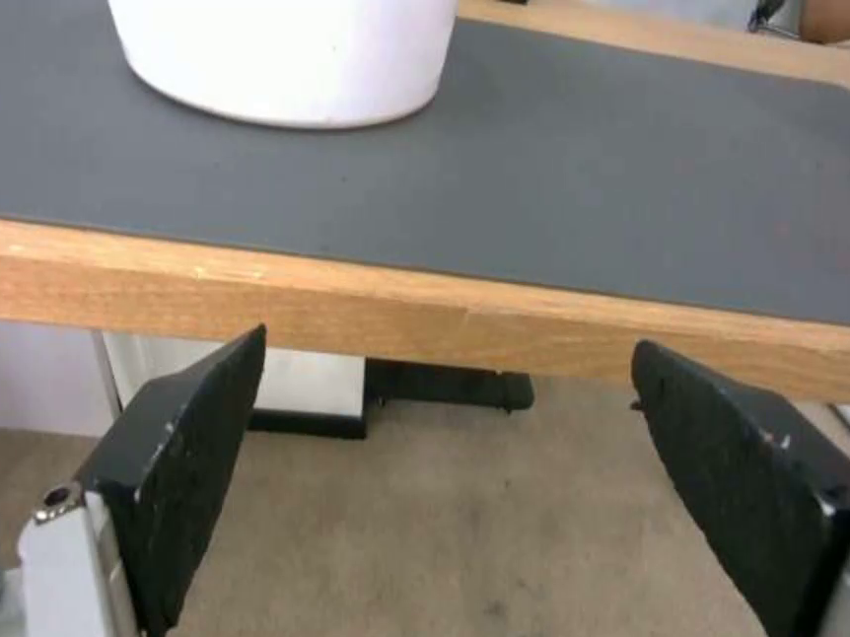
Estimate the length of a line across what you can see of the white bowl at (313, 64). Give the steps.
Physical size ≈ 16.4 cm
Opposite edges: (129, 64), (443, 64)
Size in the image = 443 − 129 = 314 px
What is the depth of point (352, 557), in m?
0.95
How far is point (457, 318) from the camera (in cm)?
17.2
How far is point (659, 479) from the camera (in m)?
1.19
